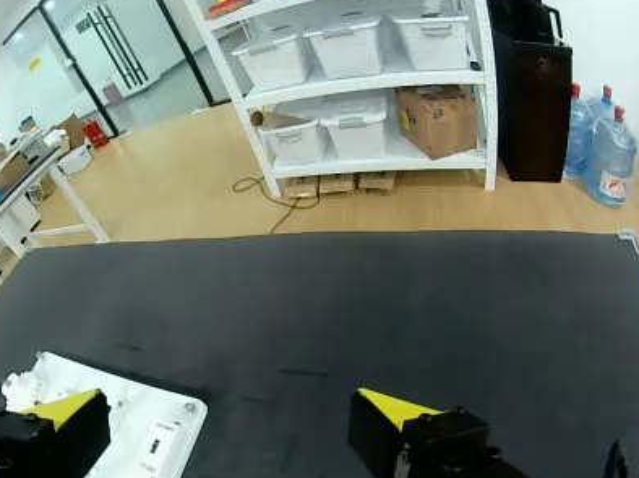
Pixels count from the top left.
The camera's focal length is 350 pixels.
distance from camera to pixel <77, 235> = 79.5 in
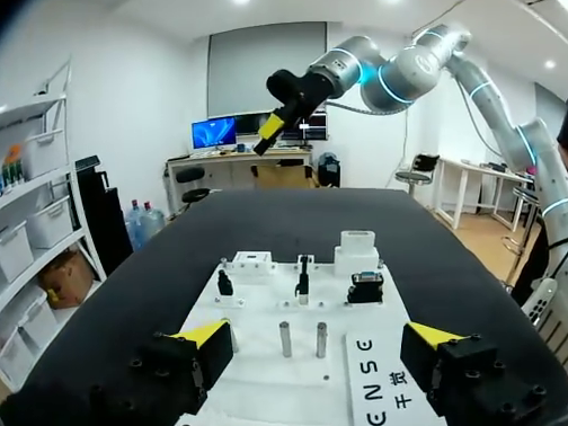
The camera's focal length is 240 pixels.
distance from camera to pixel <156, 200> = 94.1 in
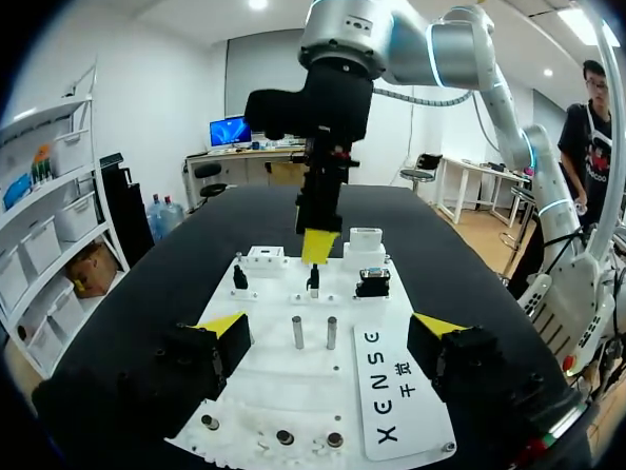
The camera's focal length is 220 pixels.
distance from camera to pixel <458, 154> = 89.9 in
